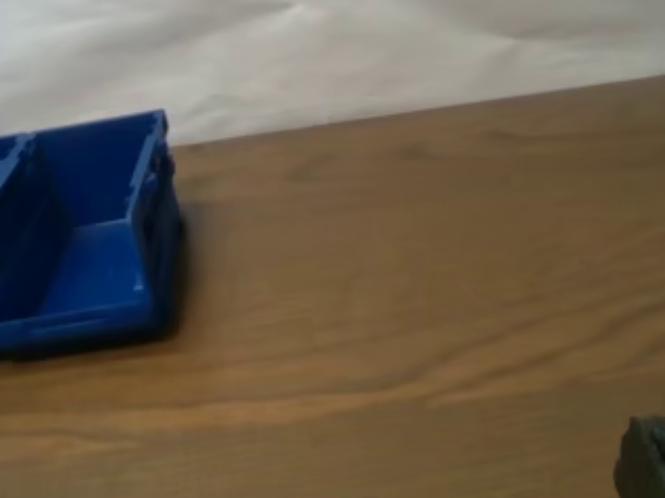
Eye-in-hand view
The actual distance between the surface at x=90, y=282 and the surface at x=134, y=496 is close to 176 mm.
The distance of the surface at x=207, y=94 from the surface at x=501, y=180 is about 258 mm.
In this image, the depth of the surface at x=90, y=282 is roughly 439 mm.
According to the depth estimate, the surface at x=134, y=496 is 303 mm from the camera.
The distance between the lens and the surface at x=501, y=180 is 496 mm.
